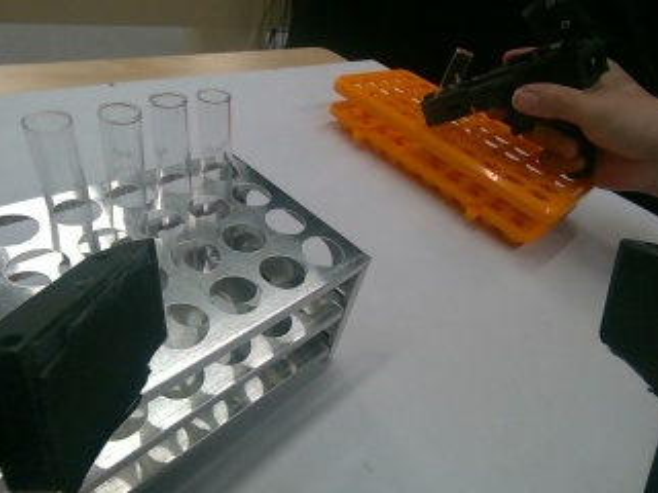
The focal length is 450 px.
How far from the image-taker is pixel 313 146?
1.381 feet

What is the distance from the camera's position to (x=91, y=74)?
1.526ft

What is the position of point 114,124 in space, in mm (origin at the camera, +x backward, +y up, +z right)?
(-165, 45, -79)

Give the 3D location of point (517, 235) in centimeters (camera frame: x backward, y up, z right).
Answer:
(-35.8, 0.9, 15.2)

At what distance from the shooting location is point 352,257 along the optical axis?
0.197 metres

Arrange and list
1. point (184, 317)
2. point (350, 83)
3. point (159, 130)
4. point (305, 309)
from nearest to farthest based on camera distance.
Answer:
point (184, 317) < point (159, 130) < point (305, 309) < point (350, 83)

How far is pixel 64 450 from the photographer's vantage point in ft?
0.201

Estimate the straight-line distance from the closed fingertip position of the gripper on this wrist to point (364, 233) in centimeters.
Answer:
22.8

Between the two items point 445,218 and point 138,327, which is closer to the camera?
point 138,327

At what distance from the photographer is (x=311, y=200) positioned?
35.5cm

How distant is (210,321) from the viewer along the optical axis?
15.2 centimetres

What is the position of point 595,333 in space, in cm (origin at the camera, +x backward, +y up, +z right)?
(-31.5, -6.2, 19.0)

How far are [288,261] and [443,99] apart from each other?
25.5cm

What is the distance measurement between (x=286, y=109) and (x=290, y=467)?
14.35 inches

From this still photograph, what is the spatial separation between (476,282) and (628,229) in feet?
0.772

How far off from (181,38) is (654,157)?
1.704m

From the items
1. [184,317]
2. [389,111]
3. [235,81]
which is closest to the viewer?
[184,317]

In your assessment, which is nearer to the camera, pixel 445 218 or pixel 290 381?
pixel 290 381

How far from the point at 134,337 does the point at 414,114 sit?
38.4 centimetres

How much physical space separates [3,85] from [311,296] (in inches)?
16.05

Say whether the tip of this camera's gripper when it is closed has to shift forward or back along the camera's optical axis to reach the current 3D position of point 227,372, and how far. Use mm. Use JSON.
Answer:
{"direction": "forward", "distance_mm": 62}

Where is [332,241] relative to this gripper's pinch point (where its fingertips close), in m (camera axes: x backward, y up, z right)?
(-0.090, 0.004, -0.010)

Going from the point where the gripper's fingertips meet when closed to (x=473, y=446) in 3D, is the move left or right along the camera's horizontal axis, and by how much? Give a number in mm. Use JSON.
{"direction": "right", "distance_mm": 62}

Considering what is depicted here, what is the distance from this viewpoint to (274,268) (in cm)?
18.4

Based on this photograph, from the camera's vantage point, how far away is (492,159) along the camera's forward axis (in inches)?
15.02

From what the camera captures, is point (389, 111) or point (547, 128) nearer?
point (547, 128)

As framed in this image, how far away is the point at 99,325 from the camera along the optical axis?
68 millimetres
